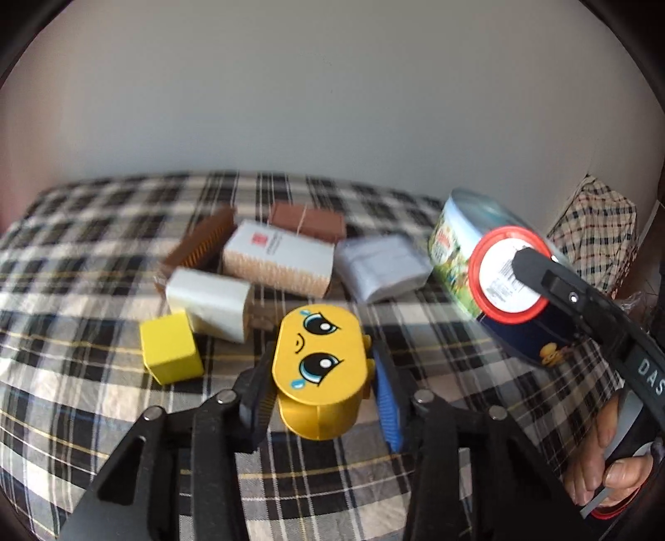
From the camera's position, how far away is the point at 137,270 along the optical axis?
0.162m

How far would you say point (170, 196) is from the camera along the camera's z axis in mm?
247

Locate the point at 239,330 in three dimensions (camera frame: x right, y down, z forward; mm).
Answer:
(-47, 25, 133)

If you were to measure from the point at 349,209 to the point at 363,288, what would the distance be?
0.495ft

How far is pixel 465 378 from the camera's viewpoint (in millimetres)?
161

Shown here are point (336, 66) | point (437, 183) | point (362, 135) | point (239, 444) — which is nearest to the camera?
point (239, 444)

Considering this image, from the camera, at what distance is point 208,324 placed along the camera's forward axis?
0.133m

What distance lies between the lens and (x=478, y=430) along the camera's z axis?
0.061 m

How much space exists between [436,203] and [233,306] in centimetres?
41.5

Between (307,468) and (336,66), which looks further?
(336,66)

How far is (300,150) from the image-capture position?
33.6 centimetres

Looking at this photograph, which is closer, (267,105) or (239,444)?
(239,444)

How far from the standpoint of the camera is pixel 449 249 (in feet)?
0.757

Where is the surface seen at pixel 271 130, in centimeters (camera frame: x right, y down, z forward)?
(-7.6, -21.7, 30.5)

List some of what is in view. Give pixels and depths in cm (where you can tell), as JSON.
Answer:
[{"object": "plaid bedspread", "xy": [83, 416]}, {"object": "yellow face brick", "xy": [318, 354], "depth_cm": 10.2}, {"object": "white box", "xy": [208, 302], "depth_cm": 12.1}, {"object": "brown box", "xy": [308, 221], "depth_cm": 23.0}, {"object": "labelled box", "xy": [279, 260], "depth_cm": 16.7}, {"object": "red lid", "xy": [509, 277]}]

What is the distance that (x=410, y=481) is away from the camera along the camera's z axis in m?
0.104

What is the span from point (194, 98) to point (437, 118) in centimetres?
37.6

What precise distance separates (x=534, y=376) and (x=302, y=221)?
0.275 meters
